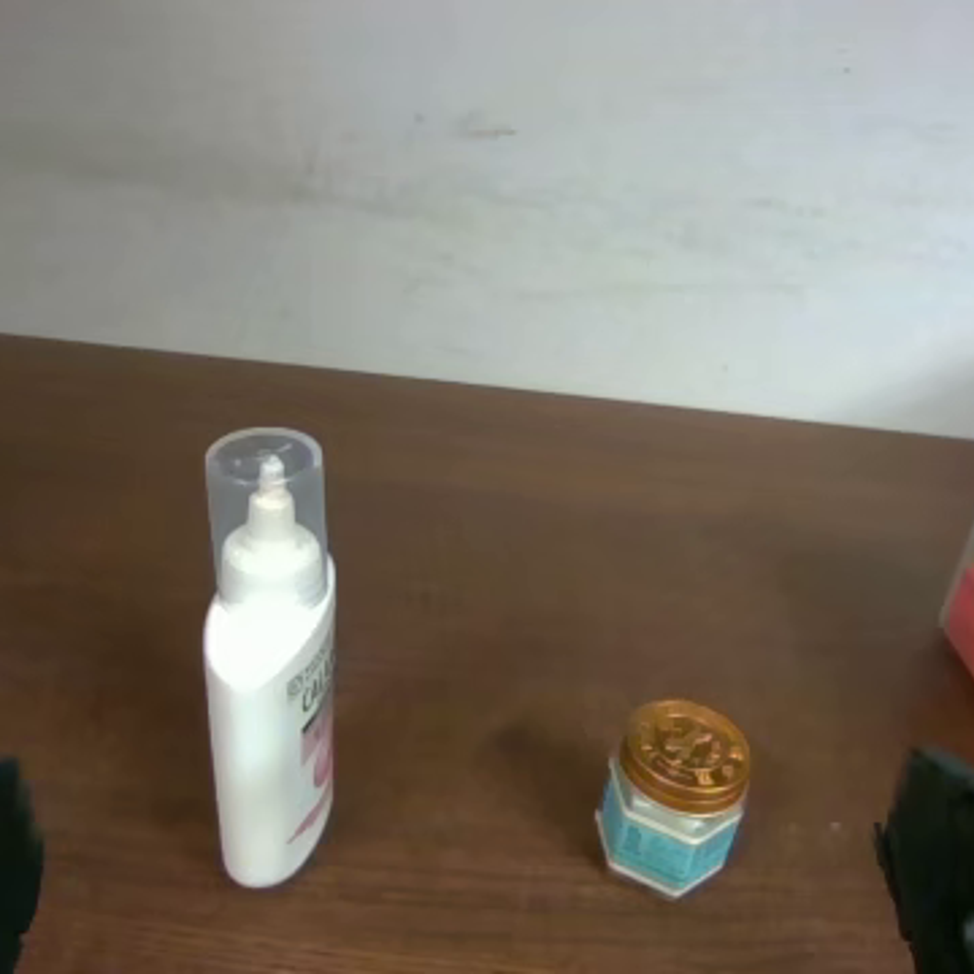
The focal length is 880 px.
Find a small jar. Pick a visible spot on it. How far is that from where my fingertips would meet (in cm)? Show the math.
Where the fingertips would meet: at (461, 799), depth ≈ 9.5 cm
Small jar: at (669, 813), depth ≈ 26.6 cm
Forward = object depth − fingertip depth = 26.6 − 9.5 = 17.1 cm
Right of the fingertips ≈ 6.1 cm
Down from the fingertips ≈ 6.5 cm
Straight-line distance = √(forward² + right² + down²) = √(17.1² + 6.1² + 6.5²) = 19.3 cm
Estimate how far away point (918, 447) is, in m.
0.62
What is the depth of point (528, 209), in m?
0.58
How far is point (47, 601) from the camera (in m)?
0.38
